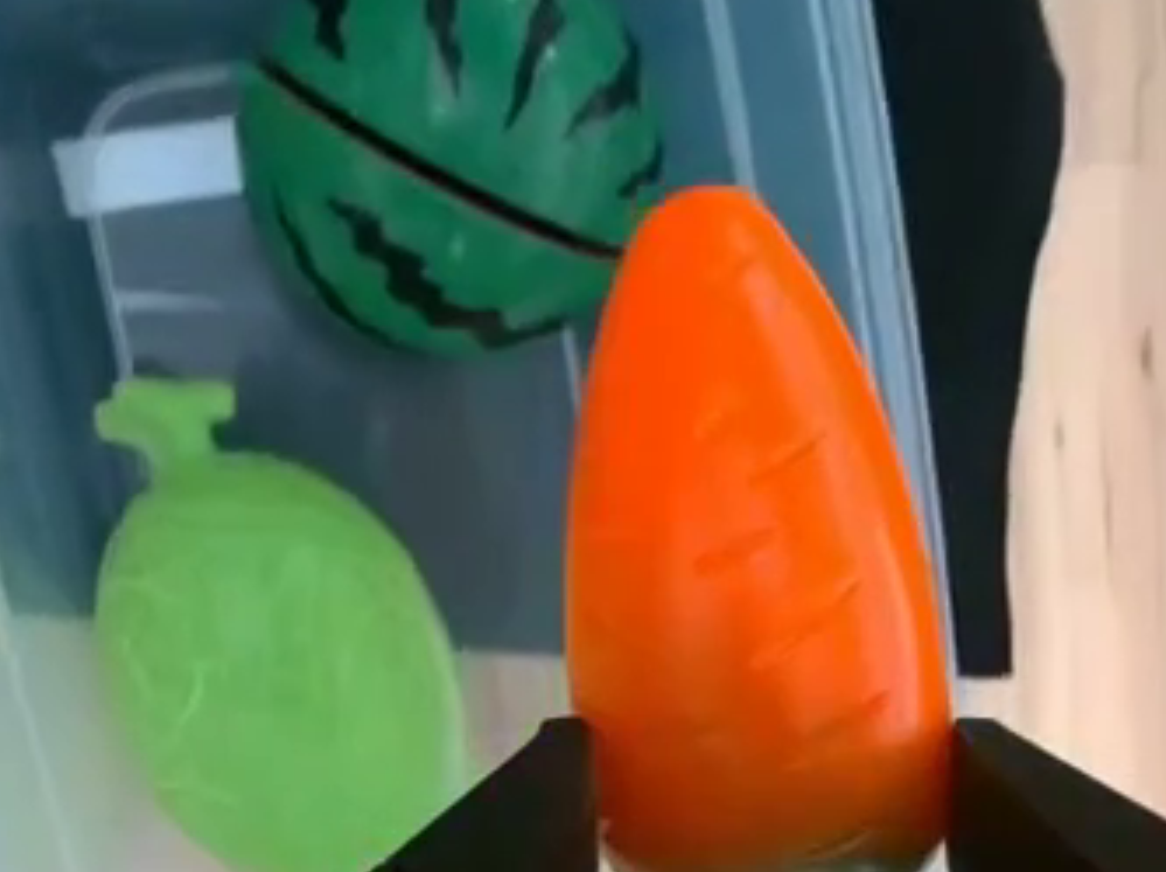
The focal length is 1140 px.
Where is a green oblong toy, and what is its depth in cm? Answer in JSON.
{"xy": [278, 649], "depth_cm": 16.2}
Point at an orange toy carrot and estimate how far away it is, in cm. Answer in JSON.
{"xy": [758, 688], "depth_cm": 9.6}
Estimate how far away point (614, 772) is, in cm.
10.0
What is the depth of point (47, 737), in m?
0.20
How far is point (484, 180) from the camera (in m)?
0.15
